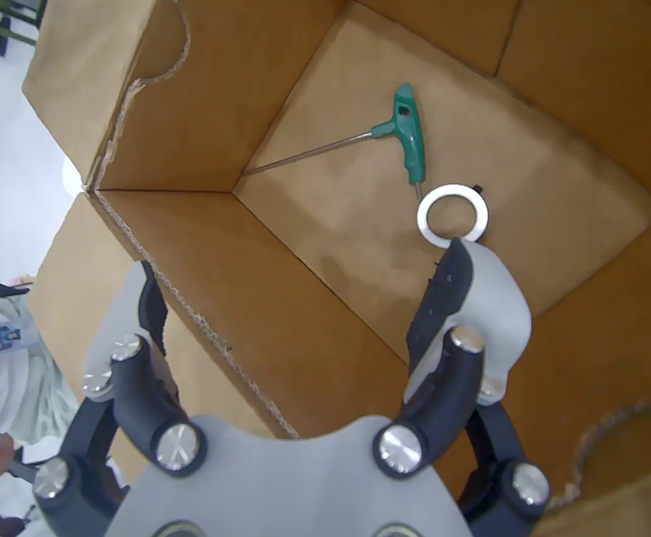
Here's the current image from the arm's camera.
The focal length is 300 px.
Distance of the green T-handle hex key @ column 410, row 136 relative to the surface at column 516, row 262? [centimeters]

12.9

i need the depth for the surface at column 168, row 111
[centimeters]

19.7

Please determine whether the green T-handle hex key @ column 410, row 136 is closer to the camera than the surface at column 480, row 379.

No.

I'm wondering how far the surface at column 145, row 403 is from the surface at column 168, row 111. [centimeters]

21.3

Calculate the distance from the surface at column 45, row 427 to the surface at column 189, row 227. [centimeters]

82.8

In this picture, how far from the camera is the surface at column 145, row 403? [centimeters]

6.5

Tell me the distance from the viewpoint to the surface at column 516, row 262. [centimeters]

23.1

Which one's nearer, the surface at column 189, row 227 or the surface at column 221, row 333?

surface at column 221, row 333

